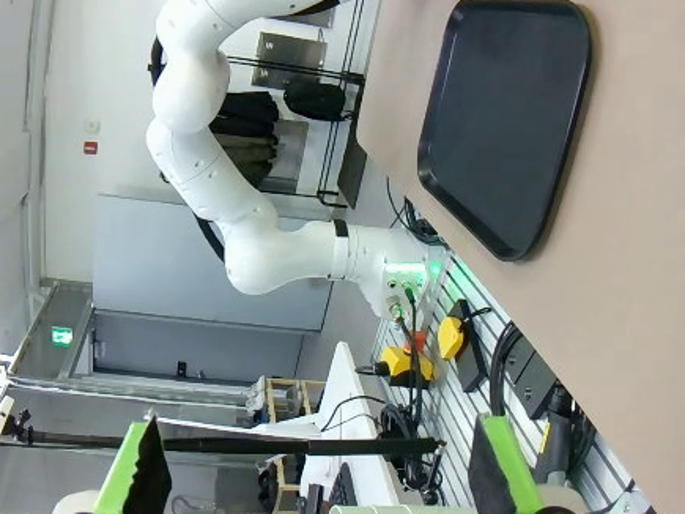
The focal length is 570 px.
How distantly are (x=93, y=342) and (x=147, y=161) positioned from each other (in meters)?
1.77

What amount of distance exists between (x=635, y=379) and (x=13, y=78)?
391.7cm

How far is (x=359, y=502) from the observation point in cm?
112.4

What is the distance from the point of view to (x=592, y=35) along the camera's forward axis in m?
0.45

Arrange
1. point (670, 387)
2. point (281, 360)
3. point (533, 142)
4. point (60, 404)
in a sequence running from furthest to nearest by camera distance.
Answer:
point (281, 360), point (60, 404), point (533, 142), point (670, 387)

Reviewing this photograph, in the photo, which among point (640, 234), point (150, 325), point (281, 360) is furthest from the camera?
point (281, 360)

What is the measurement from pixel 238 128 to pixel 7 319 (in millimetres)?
2224

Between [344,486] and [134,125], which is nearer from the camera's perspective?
[344,486]

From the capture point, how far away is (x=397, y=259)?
1061 millimetres

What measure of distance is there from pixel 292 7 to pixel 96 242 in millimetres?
3691

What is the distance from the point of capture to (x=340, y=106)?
4121mm

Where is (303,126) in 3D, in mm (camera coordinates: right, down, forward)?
(-303, -1028, 4406)

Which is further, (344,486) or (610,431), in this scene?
(344,486)

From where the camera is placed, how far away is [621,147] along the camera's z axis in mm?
412

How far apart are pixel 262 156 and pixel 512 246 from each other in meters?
3.61

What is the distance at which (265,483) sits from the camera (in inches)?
136.17

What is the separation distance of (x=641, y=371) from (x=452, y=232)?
36.0 cm

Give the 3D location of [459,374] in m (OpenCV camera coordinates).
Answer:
(0.193, 0.191, 0.906)

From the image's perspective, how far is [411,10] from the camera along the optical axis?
913 millimetres

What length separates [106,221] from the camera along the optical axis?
3.95 metres

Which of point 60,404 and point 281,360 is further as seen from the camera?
point 281,360

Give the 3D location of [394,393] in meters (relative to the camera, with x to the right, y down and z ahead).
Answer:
(0.106, 0.272, 1.113)

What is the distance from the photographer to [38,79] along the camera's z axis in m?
3.59
